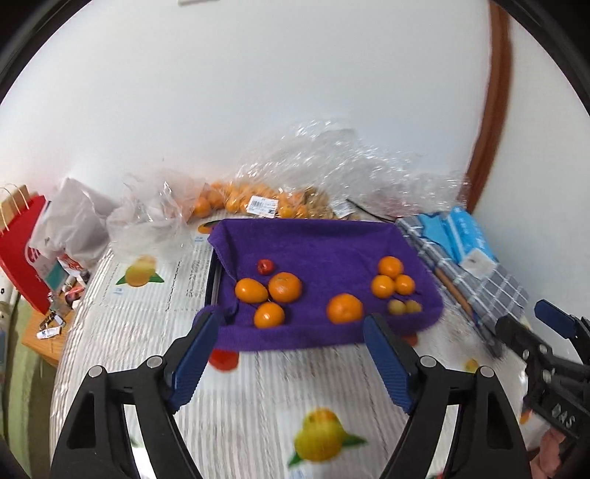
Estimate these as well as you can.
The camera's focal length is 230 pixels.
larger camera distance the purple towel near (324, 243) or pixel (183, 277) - the purple towel near (324, 243)
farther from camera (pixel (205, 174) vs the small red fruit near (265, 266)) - pixel (205, 174)
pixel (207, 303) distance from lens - 25.0 centimetres
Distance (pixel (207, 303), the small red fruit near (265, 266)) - 10.3 centimetres
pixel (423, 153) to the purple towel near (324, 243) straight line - 40.6 centimetres
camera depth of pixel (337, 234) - 40.4 centimetres
